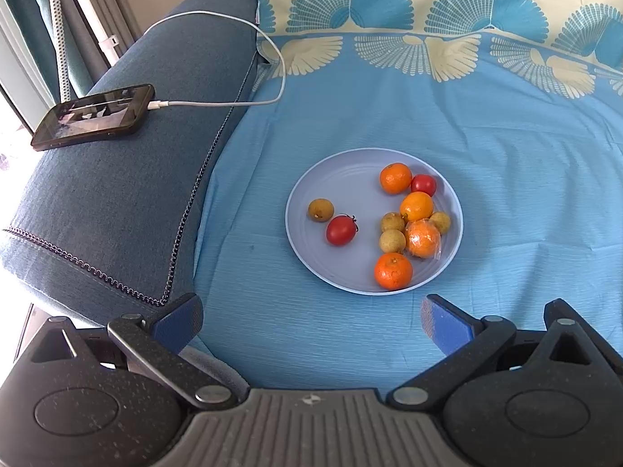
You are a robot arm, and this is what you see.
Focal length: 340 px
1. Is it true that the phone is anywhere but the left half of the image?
no
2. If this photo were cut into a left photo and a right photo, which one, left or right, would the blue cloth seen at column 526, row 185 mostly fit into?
right
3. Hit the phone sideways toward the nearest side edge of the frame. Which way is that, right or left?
left
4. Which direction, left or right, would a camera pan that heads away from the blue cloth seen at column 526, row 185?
left
